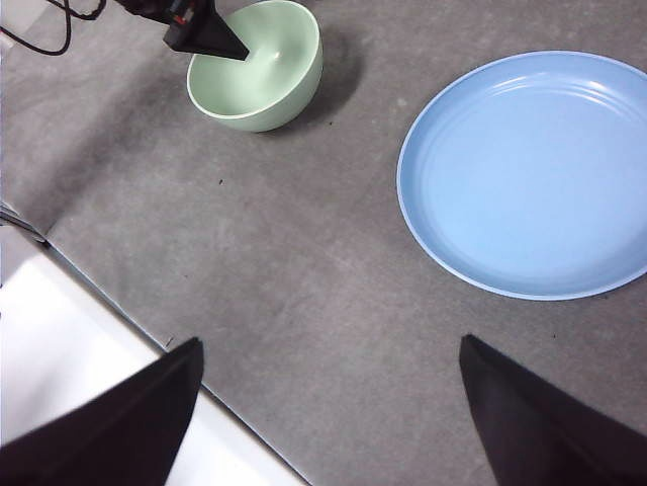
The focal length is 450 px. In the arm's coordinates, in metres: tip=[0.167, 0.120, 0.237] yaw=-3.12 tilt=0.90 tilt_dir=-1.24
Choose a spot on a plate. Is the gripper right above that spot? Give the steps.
Plate: at (522, 166)
Spot straight below the gripper: (446, 424)
Offset right in the picture ≈ 0.078 m
Offset up in the picture ≈ 0.183 m
Picture right, in the arm's axes = (cos(yaw), sin(yaw)) = (cos(-3.12), sin(-3.12)) = (-1.000, -0.022)
Picture up, in the arm's axes = (-sin(yaw), cos(yaw)) = (0.022, -1.000)
Move = offset right × picture right + offset up × picture up = 0.078 × (-1.000, -0.022) + 0.183 × (0.022, -1.000) = (-0.074, -0.185) m
New position = tip + move = (0.167, 0.120) + (-0.074, -0.185) = (0.093, -0.065) m
Length of the move = √((-0.074)² + (-0.185)²) = 0.199 m
Lined up (within 0.02 m)? 0.199 ≥ 0.02, so no
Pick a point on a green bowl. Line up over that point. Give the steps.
Green bowl: at (257, 93)
Spot straight below the gripper: (446, 424)
Offset right in the picture ≈ -0.155 m
Offset up in the picture ≈ 0.320 m
Picture right, in the arm's axes = (cos(yaw), sin(yaw)) = (cos(-3.12), sin(-3.12)) = (-1.000, -0.022)
Picture up, in the arm's axes = (-sin(yaw), cos(yaw)) = (0.022, -1.000)
Move = offset right × picture right + offset up × picture up = -0.155 × (-1.000, -0.022) + 0.320 × (0.022, -1.000) = (0.162, -0.317) m
New position = tip + move = (0.167, 0.120) + (0.162, -0.317) = (0.329, -0.197) m
Length of the move = √(0.162² + (-0.317)²) = 0.356 m
Already lined up (within 0.02 m)? 0.356 ≥ 0.02, so no
